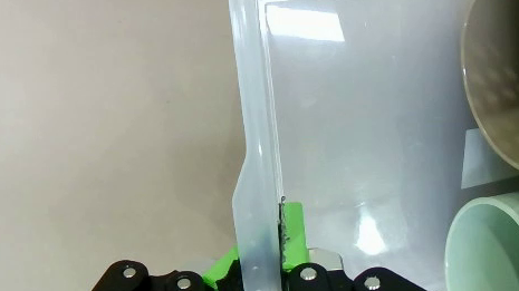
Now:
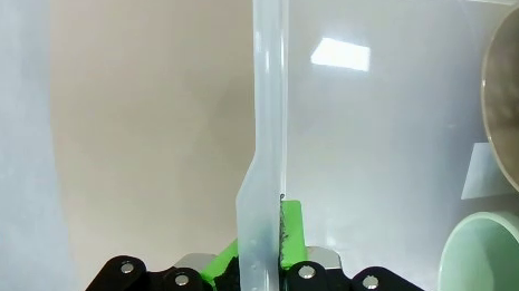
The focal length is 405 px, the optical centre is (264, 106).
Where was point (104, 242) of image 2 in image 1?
out of view
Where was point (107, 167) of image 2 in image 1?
out of view
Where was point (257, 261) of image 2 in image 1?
moved
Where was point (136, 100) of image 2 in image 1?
out of view
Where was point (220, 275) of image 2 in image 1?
on the gripper
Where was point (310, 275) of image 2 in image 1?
on the gripper
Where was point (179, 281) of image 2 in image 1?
on the gripper
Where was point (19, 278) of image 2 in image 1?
out of view
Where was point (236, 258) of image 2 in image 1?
on the gripper
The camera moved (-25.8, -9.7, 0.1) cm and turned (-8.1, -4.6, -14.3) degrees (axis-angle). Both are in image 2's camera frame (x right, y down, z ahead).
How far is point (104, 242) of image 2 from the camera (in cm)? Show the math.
Same point in image 1: out of view, so can't triangulate
Depth ≈ 33.0 cm
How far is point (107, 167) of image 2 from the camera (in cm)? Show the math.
Same point in image 1: out of view, so can't triangulate
Depth ≈ 29.9 cm
